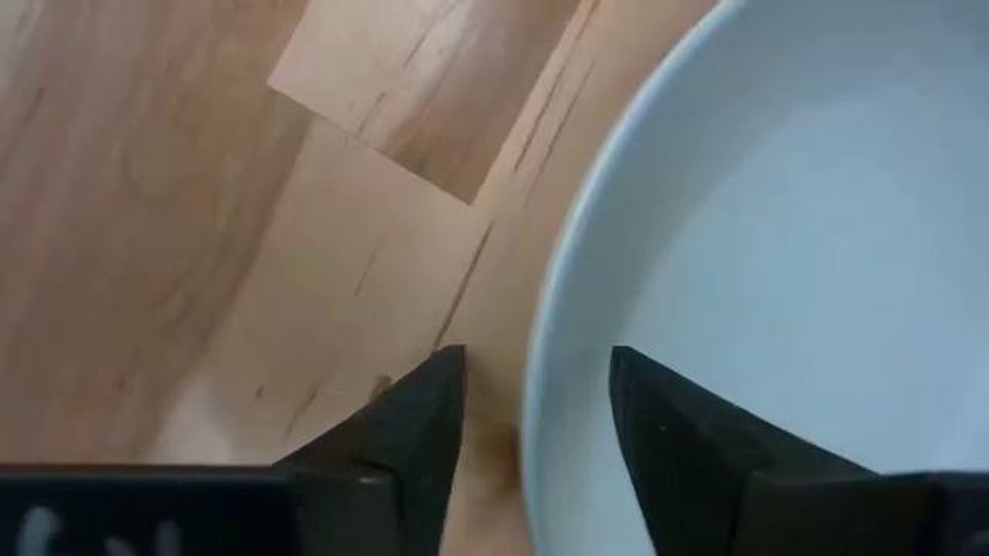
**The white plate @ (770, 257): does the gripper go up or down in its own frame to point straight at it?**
up

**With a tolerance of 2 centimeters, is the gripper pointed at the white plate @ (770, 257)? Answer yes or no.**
no

